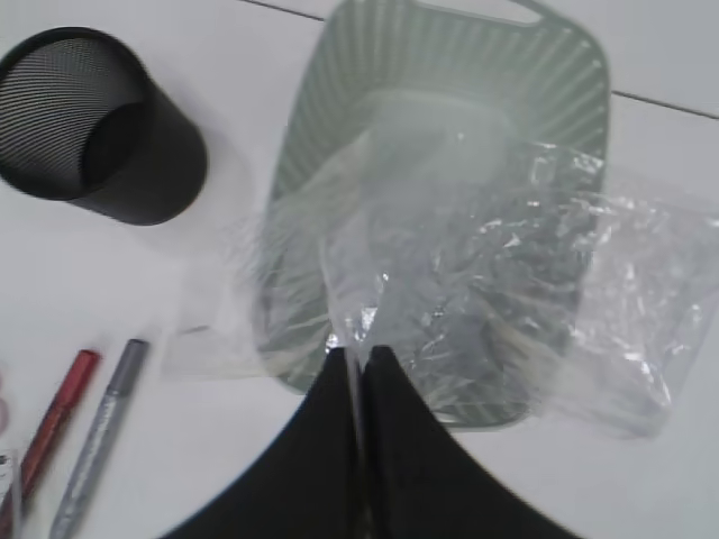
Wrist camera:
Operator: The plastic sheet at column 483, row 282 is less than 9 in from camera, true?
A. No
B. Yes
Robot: A
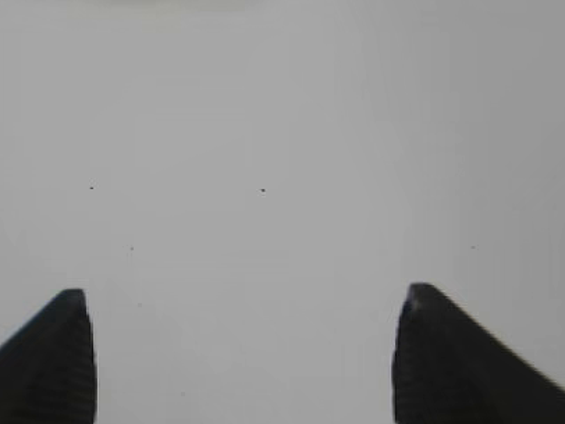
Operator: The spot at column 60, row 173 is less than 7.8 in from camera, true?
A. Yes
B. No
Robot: B
